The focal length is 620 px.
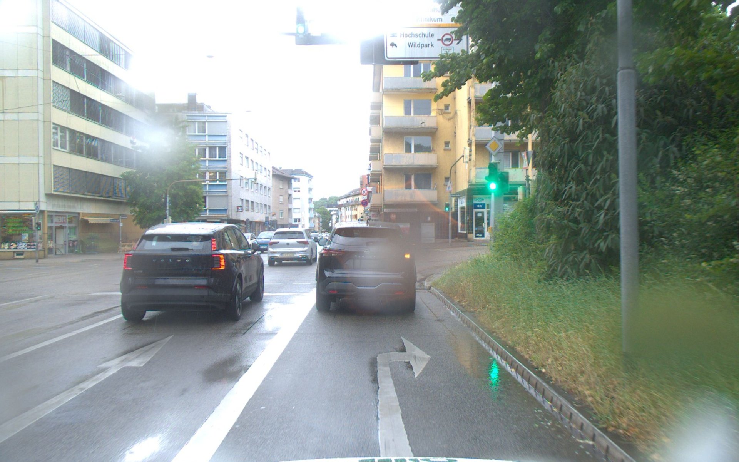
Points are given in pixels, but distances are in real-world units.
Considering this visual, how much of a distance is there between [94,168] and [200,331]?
160 ft

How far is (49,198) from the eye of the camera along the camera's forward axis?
151 feet

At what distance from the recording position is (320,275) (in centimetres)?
1045

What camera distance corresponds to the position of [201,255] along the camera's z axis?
931 cm

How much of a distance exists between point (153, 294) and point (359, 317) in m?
3.31

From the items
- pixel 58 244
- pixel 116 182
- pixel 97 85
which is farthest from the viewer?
pixel 116 182

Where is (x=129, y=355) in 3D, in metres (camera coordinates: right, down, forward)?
(-2.97, 1.48, 7.50)

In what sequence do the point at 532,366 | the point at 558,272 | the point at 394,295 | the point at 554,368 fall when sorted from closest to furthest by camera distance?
the point at 554,368
the point at 532,366
the point at 558,272
the point at 394,295

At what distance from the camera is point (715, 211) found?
19.4ft

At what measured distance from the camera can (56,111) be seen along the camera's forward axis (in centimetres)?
4625

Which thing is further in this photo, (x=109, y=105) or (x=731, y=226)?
(x=109, y=105)

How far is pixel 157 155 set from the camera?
58.5m

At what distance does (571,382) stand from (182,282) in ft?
19.5

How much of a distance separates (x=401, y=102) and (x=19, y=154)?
2928 centimetres

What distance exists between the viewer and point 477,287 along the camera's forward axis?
11729mm

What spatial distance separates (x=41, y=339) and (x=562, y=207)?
7.51 metres

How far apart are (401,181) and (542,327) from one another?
4544 cm

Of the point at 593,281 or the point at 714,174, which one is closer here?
the point at 714,174

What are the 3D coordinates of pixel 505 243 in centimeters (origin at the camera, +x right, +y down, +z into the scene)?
(281, 34, 1349)

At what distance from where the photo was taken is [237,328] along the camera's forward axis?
935 cm

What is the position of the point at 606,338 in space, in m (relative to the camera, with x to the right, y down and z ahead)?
(2.14, 0.99, 5.76)

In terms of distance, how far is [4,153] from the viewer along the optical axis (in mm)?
44885

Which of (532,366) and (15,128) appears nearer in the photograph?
(532,366)
